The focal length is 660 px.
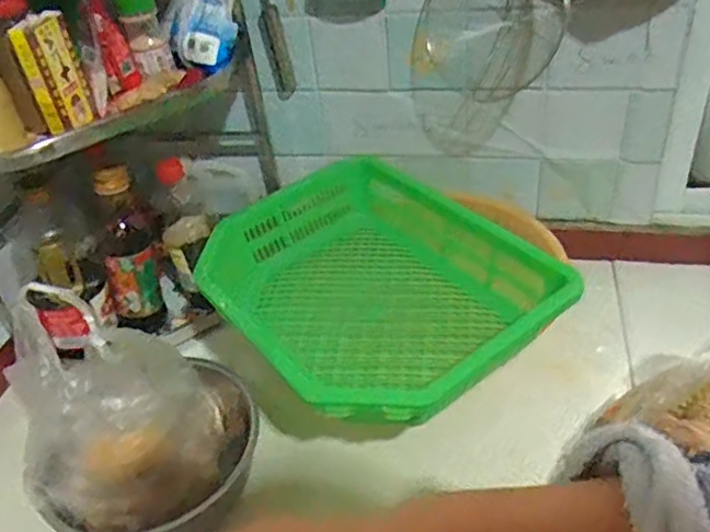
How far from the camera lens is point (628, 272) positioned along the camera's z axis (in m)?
0.921

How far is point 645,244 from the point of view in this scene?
91.6 cm

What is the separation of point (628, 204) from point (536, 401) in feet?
1.015

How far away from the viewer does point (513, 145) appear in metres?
0.860

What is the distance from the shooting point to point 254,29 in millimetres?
795

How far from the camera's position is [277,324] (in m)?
0.734

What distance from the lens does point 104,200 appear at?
0.777 metres

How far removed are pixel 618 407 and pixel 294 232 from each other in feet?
1.412

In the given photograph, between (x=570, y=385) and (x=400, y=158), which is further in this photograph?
(x=400, y=158)

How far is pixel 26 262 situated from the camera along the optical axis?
0.785m

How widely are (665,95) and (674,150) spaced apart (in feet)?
0.276

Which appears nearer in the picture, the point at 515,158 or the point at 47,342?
the point at 47,342

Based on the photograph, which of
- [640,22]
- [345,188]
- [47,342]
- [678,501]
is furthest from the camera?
[345,188]

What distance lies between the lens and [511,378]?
2.684ft

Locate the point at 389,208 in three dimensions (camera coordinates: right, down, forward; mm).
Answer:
(43, -72, 828)

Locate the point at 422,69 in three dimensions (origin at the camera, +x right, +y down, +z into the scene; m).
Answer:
(0.081, -0.236, 0.792)

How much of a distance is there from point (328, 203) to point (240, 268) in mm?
145

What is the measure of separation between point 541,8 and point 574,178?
0.834ft

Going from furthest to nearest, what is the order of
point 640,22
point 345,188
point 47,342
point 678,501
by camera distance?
1. point 345,188
2. point 640,22
3. point 47,342
4. point 678,501

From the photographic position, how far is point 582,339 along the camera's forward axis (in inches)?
33.57

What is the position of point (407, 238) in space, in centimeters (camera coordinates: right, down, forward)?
(6.4, -3.4, 81.3)

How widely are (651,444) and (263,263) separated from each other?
566mm
